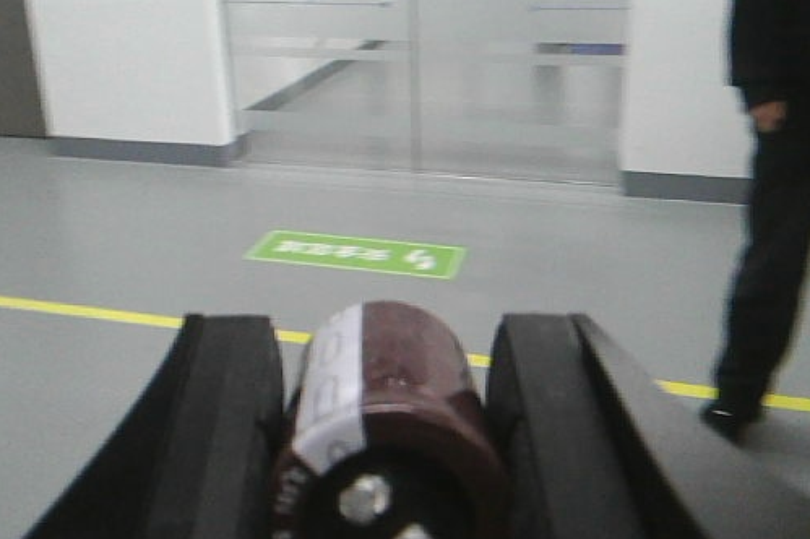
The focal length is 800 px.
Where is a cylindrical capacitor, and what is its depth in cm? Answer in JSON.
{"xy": [393, 416], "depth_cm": 8.9}
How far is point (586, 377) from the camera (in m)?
0.094
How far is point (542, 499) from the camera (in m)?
0.077
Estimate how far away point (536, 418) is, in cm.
8.8
